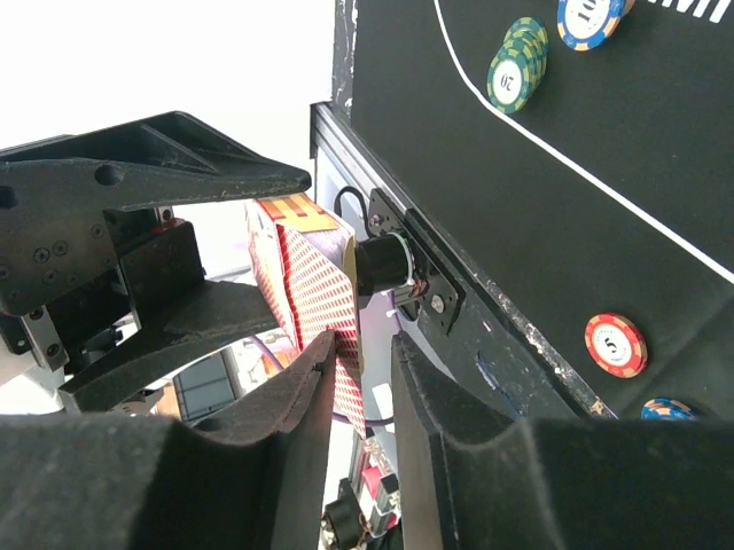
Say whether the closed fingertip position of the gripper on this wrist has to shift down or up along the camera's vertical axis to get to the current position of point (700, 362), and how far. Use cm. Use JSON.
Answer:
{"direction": "down", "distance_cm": 2.6}

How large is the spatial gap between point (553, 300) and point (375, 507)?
0.713 m

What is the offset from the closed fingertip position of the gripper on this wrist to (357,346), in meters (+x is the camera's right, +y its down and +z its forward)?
(-0.002, 0.004, 0.012)

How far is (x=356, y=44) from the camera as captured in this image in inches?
20.30

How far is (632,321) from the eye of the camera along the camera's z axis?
277 mm

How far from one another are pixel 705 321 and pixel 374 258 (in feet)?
1.016

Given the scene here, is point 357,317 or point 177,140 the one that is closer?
point 357,317

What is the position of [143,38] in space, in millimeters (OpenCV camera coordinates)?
(-266, -287, 529)

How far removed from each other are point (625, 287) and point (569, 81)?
0.132m

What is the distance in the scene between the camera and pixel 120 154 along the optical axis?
19.6 centimetres

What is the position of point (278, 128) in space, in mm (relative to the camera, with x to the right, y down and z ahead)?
(-137, -232, 690)

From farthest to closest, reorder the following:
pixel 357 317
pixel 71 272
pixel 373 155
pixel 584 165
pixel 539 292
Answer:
pixel 373 155 > pixel 539 292 > pixel 584 165 > pixel 71 272 > pixel 357 317

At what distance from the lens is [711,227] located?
22.2 cm

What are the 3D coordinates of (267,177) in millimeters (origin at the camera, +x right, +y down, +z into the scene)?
(-43, -44, 193)

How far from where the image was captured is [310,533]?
3.18 inches

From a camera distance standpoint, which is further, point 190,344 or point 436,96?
point 436,96

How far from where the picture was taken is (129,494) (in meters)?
0.030

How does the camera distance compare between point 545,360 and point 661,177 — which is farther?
point 545,360

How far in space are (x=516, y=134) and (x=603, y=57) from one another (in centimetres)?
8.3

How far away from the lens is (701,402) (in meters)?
0.250

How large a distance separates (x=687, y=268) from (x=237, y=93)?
0.579 meters

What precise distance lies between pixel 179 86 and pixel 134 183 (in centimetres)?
48.8

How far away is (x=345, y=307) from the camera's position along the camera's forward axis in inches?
6.24

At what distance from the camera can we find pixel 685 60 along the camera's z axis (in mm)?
214

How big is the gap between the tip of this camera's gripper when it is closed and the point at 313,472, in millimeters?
68

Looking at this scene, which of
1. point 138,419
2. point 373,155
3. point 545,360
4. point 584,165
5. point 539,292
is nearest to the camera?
point 138,419

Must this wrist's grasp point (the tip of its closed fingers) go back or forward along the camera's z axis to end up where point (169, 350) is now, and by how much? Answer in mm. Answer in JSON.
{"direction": "forward", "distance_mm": 66}
